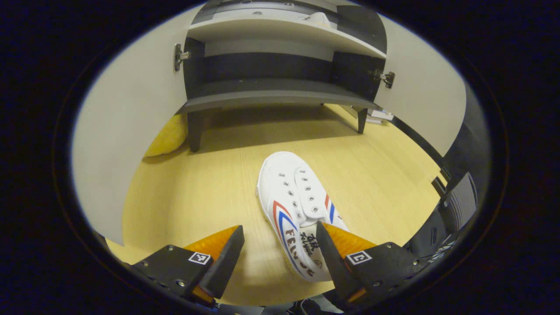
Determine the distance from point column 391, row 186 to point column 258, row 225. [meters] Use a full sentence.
The actual distance between point column 391, row 186 and point column 258, row 225 is close to 0.284 m.
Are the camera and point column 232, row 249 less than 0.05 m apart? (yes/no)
no
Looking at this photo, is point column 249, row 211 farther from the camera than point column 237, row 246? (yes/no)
yes
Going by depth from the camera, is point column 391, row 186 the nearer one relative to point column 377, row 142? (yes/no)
yes
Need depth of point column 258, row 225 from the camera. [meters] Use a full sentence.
In camera coordinates, point column 258, row 225 has a depth of 0.173 m.
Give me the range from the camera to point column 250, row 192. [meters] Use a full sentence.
Along the camera's viewing axis, point column 250, row 192 is 0.213 m out.
